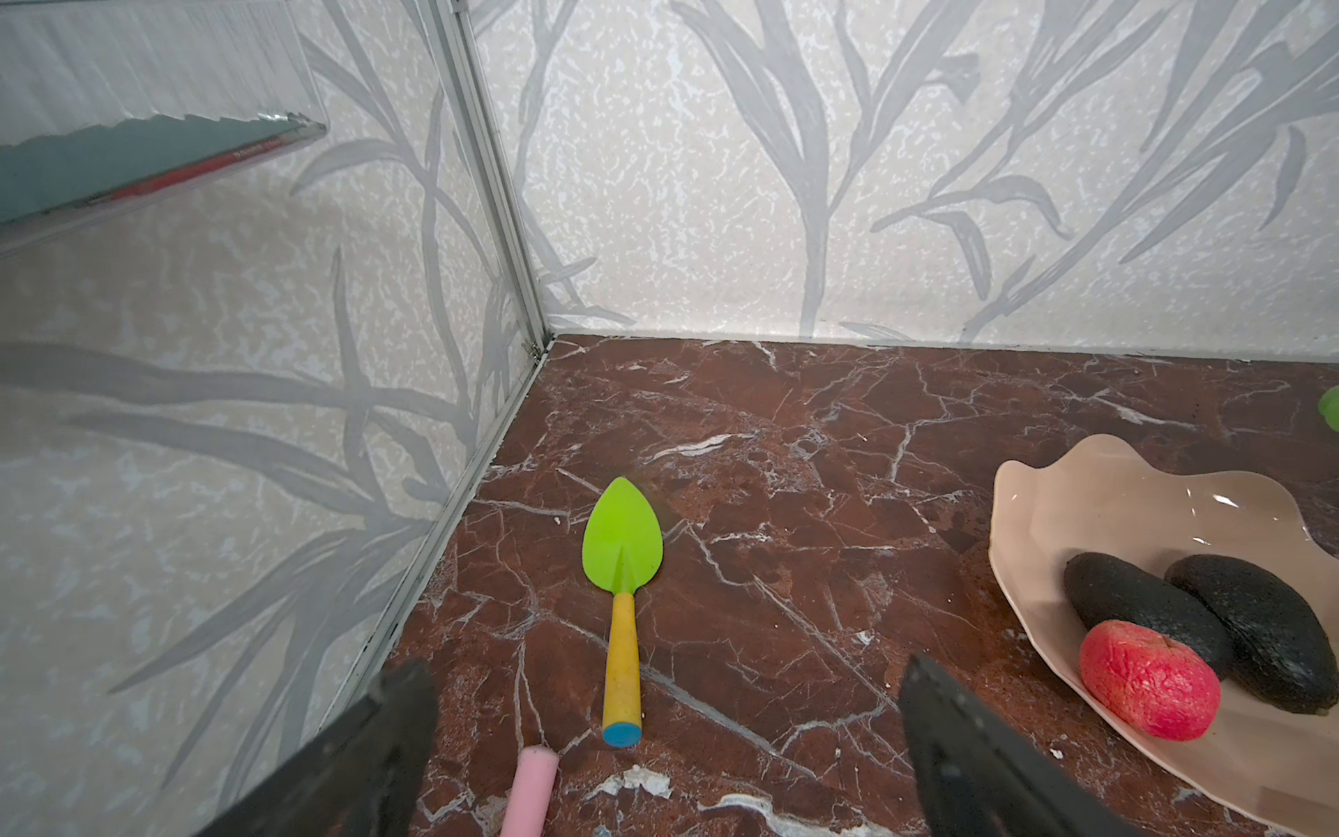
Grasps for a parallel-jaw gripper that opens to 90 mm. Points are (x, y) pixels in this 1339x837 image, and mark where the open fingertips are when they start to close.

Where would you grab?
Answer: [[587, 605], [660, 611]]

